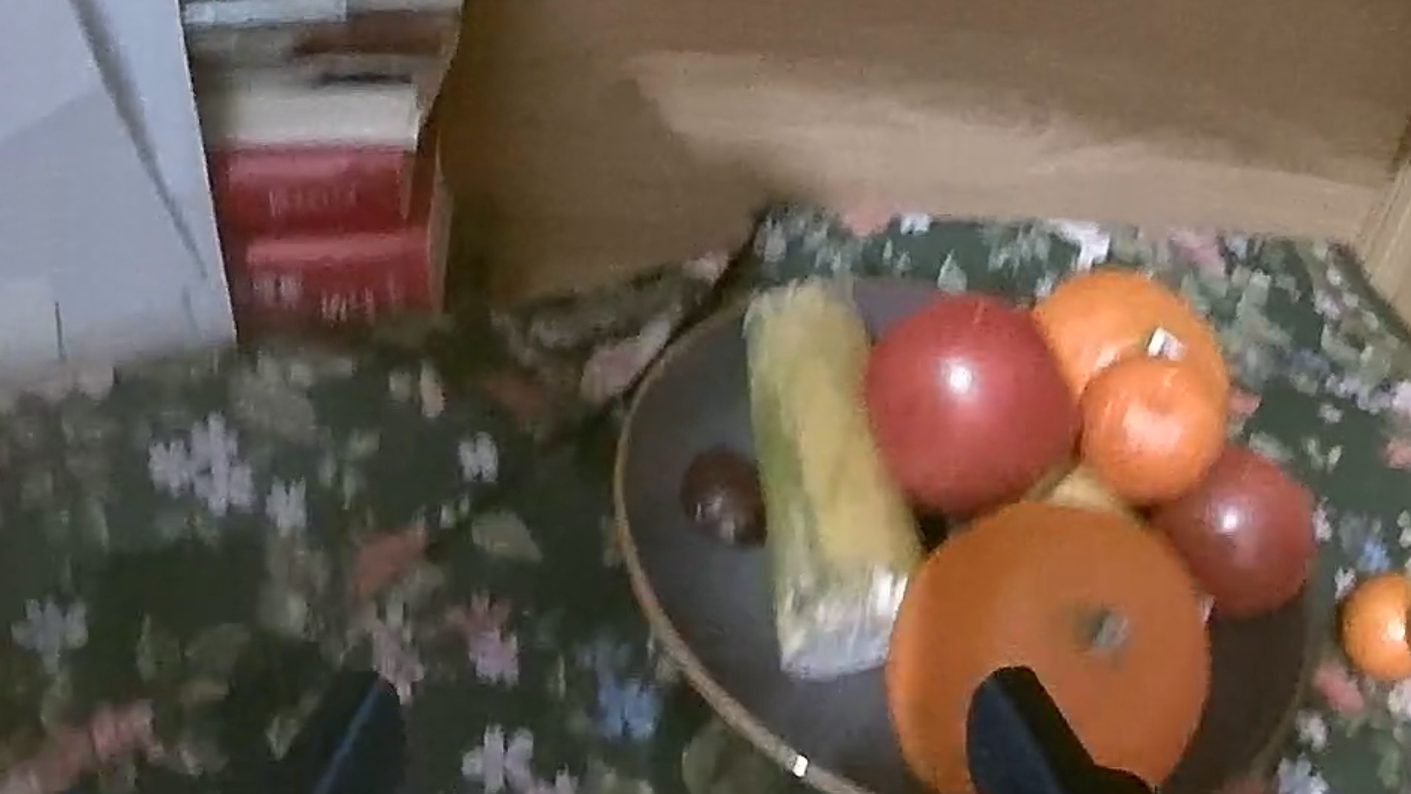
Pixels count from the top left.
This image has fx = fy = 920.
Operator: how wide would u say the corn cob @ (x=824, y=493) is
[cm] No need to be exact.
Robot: 3 centimetres
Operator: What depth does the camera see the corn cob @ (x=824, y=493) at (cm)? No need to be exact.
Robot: 20 centimetres
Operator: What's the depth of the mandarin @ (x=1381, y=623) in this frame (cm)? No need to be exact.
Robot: 20 centimetres
